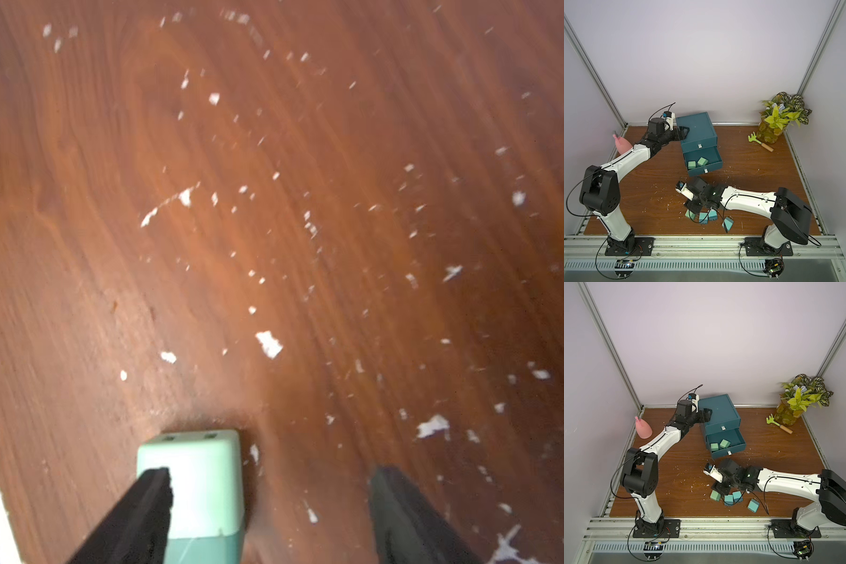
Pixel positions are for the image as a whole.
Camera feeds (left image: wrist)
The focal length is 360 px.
whats the distance to the mint plug at (204, 484) from the gripper fingers
Answer:
0.058 meters
